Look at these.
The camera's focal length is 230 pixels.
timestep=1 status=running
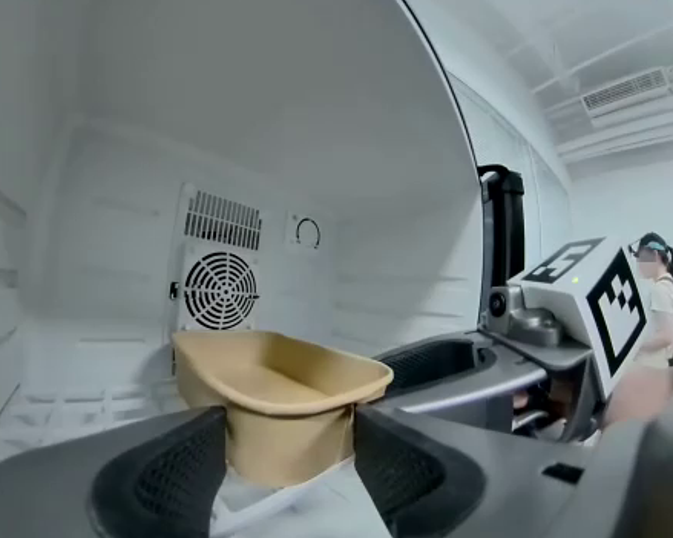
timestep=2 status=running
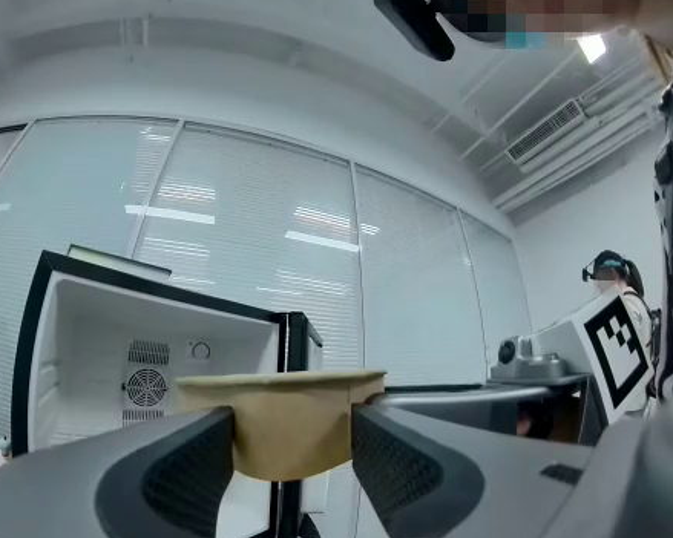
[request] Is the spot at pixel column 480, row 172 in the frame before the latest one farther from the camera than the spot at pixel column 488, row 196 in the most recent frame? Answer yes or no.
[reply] no
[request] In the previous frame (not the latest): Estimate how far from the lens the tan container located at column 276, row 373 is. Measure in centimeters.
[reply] roughly 15.7 cm
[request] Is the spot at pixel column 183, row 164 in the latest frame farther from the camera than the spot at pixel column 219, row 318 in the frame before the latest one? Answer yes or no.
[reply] yes
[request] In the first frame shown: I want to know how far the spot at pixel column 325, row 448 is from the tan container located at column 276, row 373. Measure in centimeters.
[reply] roughly 8.7 cm
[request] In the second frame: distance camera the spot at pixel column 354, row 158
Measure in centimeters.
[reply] roughly 155.7 cm
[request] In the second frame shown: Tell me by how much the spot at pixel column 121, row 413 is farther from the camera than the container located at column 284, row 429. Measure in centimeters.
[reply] roughly 19.9 cm
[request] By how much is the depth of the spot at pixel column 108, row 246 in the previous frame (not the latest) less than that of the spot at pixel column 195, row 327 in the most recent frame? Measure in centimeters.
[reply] 25.2 cm
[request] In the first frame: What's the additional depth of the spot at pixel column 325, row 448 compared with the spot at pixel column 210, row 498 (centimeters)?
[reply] roughly 2.9 cm
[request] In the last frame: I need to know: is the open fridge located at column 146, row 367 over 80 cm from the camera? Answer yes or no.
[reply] no
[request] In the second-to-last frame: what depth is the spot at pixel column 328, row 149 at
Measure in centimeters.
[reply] roughly 20.1 cm
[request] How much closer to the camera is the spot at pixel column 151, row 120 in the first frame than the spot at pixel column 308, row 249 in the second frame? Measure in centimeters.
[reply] 100.2 cm
